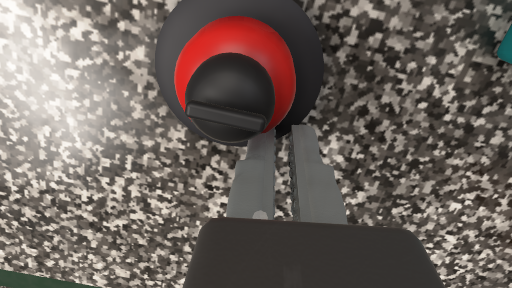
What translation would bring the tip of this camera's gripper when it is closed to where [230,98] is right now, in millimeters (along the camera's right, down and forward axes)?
(-21, -14, -47)

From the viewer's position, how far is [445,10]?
15.5cm

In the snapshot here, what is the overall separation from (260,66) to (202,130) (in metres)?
0.032

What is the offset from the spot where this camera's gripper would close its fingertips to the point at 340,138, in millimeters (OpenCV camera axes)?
(33, -1, 18)

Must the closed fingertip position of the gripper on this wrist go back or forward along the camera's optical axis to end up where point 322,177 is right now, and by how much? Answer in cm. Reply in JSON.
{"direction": "back", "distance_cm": 4.7}

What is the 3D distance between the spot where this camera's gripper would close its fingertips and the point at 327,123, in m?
0.030

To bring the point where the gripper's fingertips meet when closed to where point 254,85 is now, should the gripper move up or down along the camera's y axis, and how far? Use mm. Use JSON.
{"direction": "up", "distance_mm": 18}

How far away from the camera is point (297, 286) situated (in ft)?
0.130

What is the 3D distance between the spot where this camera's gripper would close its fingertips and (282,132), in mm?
11

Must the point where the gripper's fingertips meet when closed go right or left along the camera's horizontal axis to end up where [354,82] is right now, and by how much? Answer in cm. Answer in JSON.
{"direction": "right", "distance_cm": 3.6}

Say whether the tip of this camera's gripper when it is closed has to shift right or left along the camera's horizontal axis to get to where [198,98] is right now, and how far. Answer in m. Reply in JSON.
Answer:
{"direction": "left", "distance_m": 0.033}

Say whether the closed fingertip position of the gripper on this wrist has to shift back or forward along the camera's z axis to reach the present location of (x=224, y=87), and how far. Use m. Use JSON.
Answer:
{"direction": "back", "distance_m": 0.047}

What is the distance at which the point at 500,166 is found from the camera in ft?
0.624

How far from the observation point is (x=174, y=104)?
0.567 ft

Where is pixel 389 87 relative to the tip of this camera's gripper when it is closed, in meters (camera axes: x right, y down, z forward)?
(0.053, -0.026, 0.004)

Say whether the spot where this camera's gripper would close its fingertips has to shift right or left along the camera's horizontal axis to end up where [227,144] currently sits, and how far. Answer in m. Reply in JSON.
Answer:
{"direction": "left", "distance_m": 0.027}

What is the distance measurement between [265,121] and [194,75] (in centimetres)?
3.1

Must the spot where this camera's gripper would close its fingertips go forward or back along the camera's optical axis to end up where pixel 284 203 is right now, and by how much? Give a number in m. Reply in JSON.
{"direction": "forward", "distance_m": 0.040}

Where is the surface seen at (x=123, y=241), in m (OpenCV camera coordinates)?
(-0.087, 0.064, 0.229)

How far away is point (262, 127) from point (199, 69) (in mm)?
31
